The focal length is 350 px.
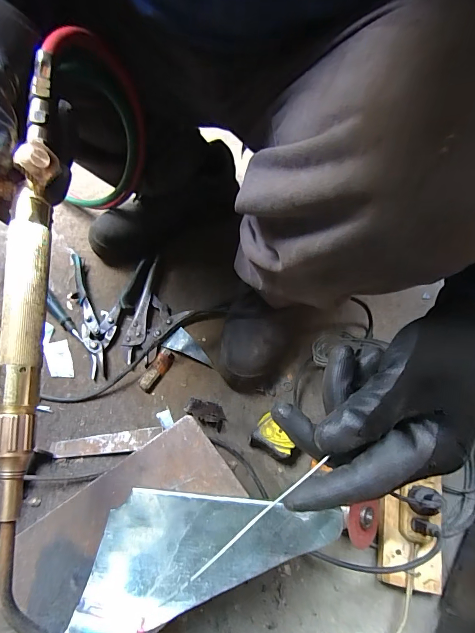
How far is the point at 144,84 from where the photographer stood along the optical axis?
1.396 ft

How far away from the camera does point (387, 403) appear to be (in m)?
0.210

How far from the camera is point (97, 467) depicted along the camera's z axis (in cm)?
49.6

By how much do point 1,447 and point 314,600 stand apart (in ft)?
1.606

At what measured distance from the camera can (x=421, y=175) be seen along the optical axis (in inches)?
7.08

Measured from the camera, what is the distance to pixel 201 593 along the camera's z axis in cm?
24.8

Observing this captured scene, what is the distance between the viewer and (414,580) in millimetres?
472

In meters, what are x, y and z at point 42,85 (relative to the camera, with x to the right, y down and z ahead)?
(-0.144, -0.164, 0.264)

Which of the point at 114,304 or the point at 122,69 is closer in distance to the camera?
the point at 122,69

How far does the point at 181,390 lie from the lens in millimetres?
573

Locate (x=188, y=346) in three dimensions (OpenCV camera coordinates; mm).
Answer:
(-87, 56, 593)

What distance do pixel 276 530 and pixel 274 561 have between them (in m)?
0.024

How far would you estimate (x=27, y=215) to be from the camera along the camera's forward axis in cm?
24.6

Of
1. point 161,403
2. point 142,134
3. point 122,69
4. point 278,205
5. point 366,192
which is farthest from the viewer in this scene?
point 161,403

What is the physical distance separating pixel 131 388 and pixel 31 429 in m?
0.361

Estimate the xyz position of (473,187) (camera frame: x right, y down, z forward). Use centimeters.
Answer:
(10.6, -5.6, 18.1)

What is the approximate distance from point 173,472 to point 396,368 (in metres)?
0.197

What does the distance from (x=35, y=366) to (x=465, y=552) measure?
61.7 centimetres

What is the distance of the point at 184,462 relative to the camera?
293 mm

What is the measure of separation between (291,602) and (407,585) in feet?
0.524

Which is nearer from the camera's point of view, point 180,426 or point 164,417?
point 180,426

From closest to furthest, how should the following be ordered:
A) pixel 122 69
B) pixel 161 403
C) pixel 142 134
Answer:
pixel 122 69 < pixel 142 134 < pixel 161 403

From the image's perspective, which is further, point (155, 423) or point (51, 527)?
point (155, 423)
